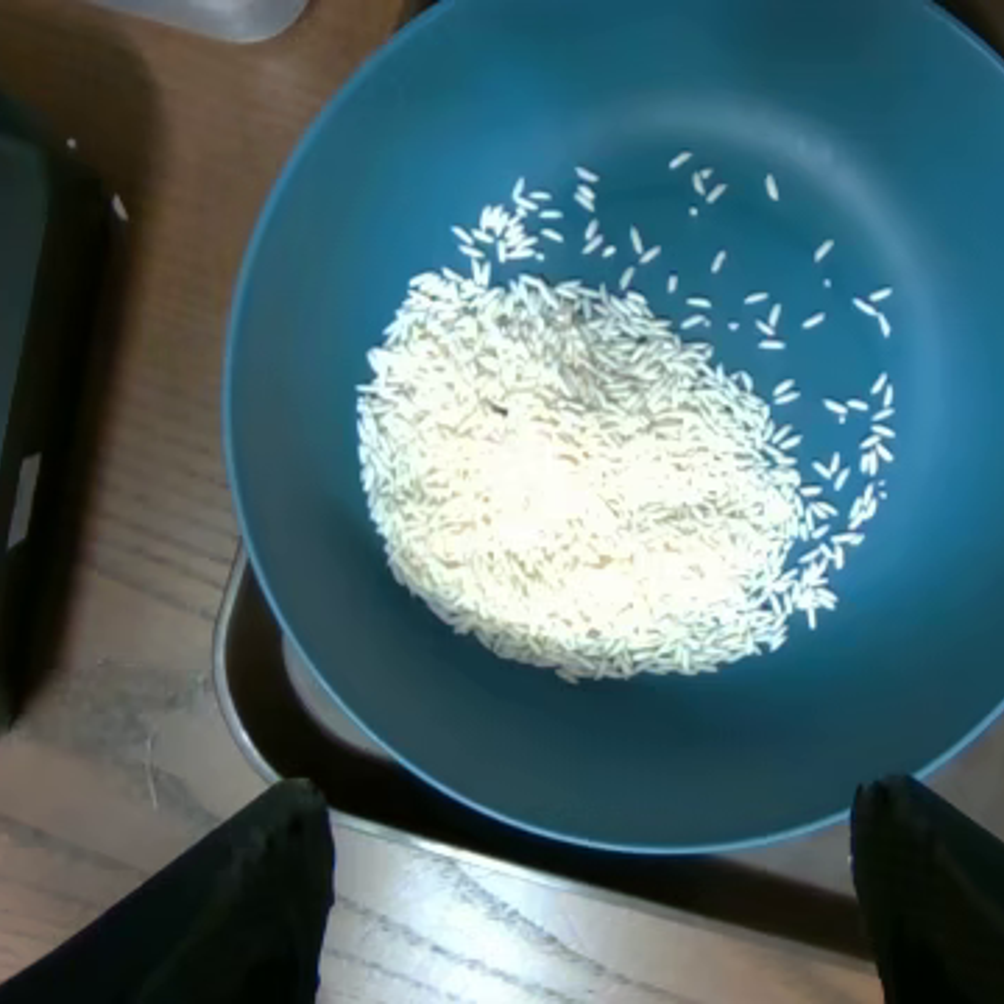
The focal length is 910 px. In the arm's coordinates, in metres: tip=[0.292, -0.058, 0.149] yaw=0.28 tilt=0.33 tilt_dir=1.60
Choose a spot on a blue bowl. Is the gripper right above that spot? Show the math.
Blue bowl: at (846, 96)
Where the gripper would land: (544, 555)
Gap right in the image ≈ 0.070 m
Gap up in the image ≈ 0.114 m
Image right, in the arm's axes = (cos(yaw), sin(yaw)) = (cos(0.28), sin(0.28)) = (0.961, 0.276)
Image up, in the arm's axes = (-sin(yaw), cos(yaw)) = (-0.276, 0.961)
Move = gap right × image right + gap up × image up = 0.070 × (0.961, 0.276) + 0.114 × (-0.276, 0.961) = (0.036, 0.129) m
New position = tip + move = (0.292, -0.058) + (0.036, 0.129) = (0.328, 0.071) m
Length of the move = √(0.036² + 0.129²) = 0.134 m
Lined up (within 0.02 m)? 0.134 ≥ 0.02, so no
